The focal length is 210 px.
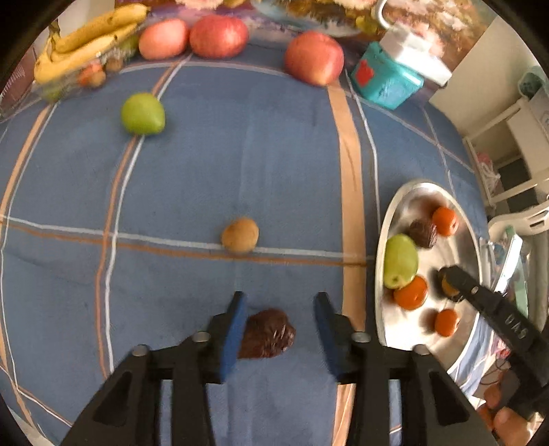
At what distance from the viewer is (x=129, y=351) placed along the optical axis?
0.381 feet

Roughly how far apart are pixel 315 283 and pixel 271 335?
6.5 cm

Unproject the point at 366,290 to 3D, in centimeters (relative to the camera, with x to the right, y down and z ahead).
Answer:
(8.1, 4.5, 17.7)

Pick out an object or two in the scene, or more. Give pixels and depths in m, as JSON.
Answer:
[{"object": "wrinkled brown date", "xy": [267, 333], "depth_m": 0.114}, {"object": "small brown fruit", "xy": [239, 235], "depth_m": 0.141}, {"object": "green fruit", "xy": [142, 113], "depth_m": 0.129}]

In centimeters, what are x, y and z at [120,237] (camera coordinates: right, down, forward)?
(-12.3, -0.2, 13.2)

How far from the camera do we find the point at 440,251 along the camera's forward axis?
220 millimetres

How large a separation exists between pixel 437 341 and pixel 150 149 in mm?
387

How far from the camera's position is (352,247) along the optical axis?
0.18m

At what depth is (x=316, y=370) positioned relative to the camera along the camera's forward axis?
151mm

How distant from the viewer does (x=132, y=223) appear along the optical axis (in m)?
0.14

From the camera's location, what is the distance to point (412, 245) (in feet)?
0.54

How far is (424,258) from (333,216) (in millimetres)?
136

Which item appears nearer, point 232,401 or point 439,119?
point 232,401

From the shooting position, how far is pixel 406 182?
215mm

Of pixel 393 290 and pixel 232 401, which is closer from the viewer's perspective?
pixel 232 401

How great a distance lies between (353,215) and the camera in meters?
0.19

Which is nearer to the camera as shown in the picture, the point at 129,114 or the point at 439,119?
the point at 129,114

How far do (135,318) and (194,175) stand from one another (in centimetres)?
12.2
